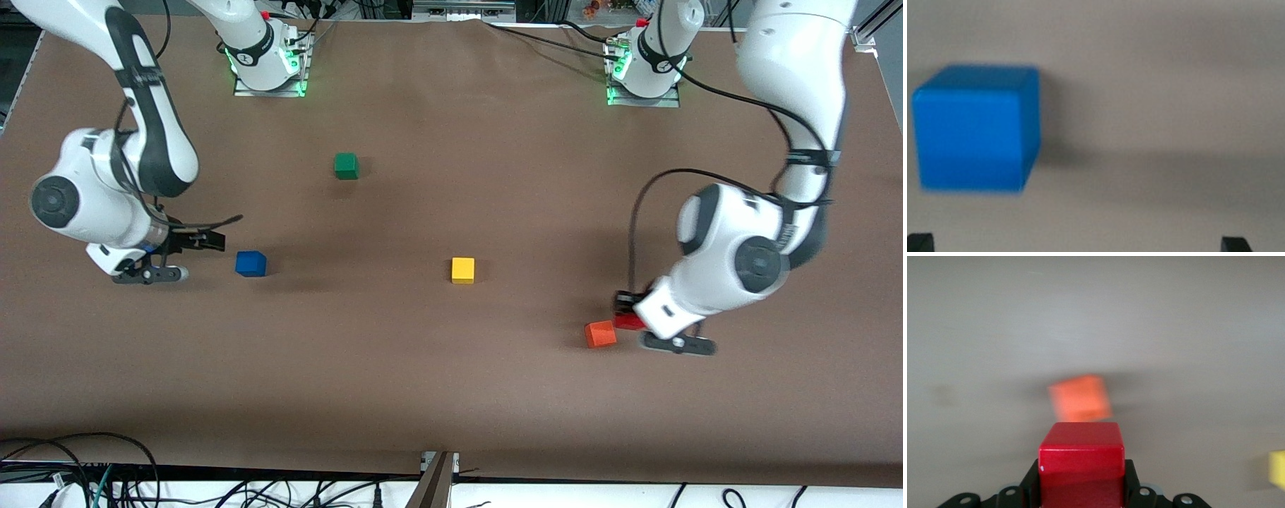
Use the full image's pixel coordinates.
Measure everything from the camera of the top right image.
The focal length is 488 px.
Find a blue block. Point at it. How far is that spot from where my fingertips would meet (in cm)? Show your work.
Where the fingertips would meet: pixel (1082, 248), depth ≈ 16.4 cm
Blue block: pixel (978, 126), depth ≈ 22.0 cm
Forward = object depth - fingertip depth = 22.0 - 16.4 = 5.6 cm
Right of the fingertips ≈ -5.1 cm
Down from the fingertips ≈ -3.5 cm
Distance = √(forward² + right² + down²) = √(5.6² + (-5.1)² + (-3.5)²) = 8.3 cm
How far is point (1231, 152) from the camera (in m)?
0.270
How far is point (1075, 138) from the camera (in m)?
0.269
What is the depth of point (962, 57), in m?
0.257
